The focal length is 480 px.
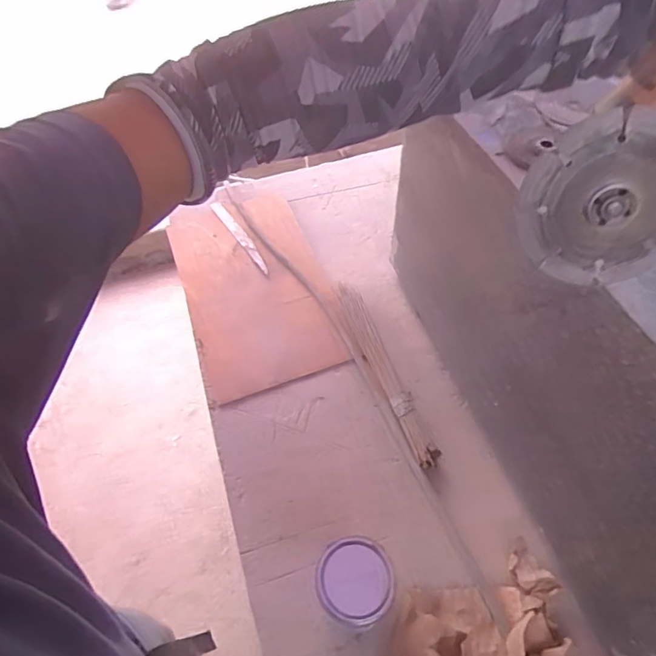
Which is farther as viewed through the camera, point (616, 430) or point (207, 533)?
point (207, 533)

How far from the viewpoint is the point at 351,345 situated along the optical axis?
950 millimetres

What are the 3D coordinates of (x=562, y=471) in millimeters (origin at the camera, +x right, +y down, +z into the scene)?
(304, 186, 616)

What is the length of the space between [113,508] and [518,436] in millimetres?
1378

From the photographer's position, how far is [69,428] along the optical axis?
175.8cm

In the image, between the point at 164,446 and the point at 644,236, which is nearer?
the point at 644,236

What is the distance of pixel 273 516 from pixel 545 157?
66.1 cm

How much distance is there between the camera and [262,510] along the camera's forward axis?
0.763 meters

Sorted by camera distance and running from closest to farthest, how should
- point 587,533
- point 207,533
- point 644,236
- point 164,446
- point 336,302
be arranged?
point 644,236 < point 587,533 < point 336,302 < point 207,533 < point 164,446

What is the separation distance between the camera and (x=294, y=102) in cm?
27.7

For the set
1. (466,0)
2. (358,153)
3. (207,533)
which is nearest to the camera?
(466,0)

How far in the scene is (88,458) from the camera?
1.688 m

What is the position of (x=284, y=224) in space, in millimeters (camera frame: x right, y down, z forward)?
(-108, -258, 1180)

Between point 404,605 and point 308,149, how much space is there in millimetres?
639

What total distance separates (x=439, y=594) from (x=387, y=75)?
0.682 meters

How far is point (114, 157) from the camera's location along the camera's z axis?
0.749 ft

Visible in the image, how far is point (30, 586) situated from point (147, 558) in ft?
4.646

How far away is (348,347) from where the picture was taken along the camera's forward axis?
94.8cm

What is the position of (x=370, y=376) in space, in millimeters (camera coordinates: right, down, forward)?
(80, 93, 907)

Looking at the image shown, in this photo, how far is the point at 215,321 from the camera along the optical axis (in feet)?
3.262

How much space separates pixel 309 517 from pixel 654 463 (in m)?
0.490

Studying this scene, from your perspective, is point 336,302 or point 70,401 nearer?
point 336,302

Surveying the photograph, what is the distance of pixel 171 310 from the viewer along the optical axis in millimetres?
2027
